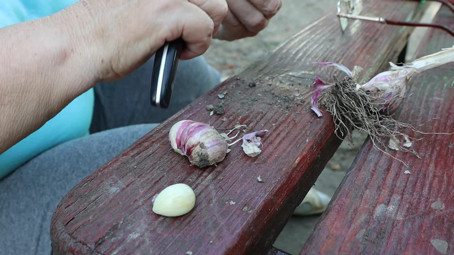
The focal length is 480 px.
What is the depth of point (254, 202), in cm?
34.0
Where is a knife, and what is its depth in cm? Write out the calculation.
Pixel: (165, 73)
Edge pixels: (157, 106), (171, 41)
Size in pixels = sqrt((171 - 157)^2 + (106 - 41)^2) = 66 px
Actual size ≈ 5.7 cm
Depth = focal length * actual size / size in pixels = 480 * 5.7 / 66 = 41.5 cm
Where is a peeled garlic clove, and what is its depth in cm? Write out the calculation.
Pixel: (175, 200)
Edge pixels: (152, 208), (194, 193)
Size in pixels = sqrt((194 - 152)^2 + (208 - 193)^2) = 45 px
Actual size ≈ 3.1 cm
Depth = focal length * actual size / size in pixels = 480 * 3.1 / 45 = 33.1 cm
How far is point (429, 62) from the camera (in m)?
0.435
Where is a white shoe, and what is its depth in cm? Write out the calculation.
Pixel: (313, 203)
Edge pixels: (293, 214), (327, 195)
Size in pixels = sqrt((327 - 293)^2 + (214 - 195)^2) = 39 px
Actual size ≈ 6.4 cm
Depth = focal length * actual size / size in pixels = 480 * 6.4 / 39 = 78.8 cm
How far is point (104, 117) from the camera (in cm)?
68.2
